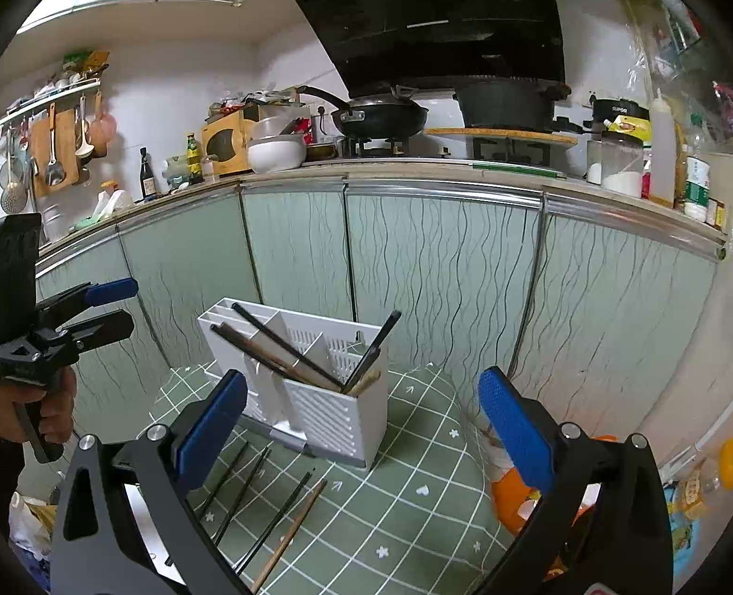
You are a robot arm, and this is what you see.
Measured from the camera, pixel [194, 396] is 438 millimetres away.
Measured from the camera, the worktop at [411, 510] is 275 millimetres away.
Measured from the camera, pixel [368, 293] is 761 millimetres away.
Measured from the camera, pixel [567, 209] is 398 millimetres away.
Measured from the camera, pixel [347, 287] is 797 millimetres away.
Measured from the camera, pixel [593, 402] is 491 millimetres away.
